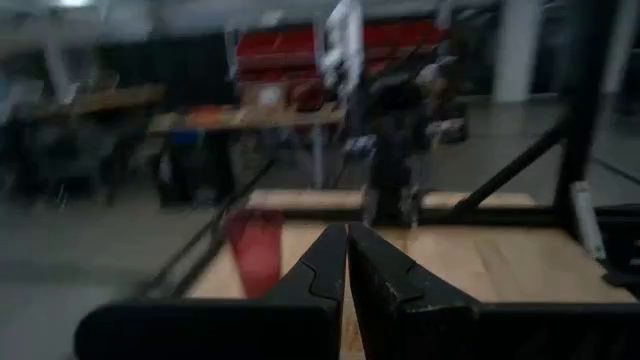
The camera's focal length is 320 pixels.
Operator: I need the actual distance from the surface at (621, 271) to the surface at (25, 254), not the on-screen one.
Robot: The distance of the surface at (621, 271) from the surface at (25, 254) is about 3.34 m.
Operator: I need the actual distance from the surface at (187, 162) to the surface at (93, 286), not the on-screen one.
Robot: The distance of the surface at (187, 162) from the surface at (93, 286) is about 1.24 m.
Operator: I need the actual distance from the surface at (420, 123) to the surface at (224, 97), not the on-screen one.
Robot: The distance of the surface at (420, 123) from the surface at (224, 97) is about 4.31 m.
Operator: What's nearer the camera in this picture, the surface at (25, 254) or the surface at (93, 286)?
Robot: Weighing the surface at (25, 254) against the surface at (93, 286) for camera distance, the nearer is the surface at (93, 286).
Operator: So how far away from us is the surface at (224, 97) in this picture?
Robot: From the lens, the surface at (224, 97) is about 4.37 m away.
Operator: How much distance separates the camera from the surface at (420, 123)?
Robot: The z-distance from the camera to the surface at (420, 123) is 0.46 m.
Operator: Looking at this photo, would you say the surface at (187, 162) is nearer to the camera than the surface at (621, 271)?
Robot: No
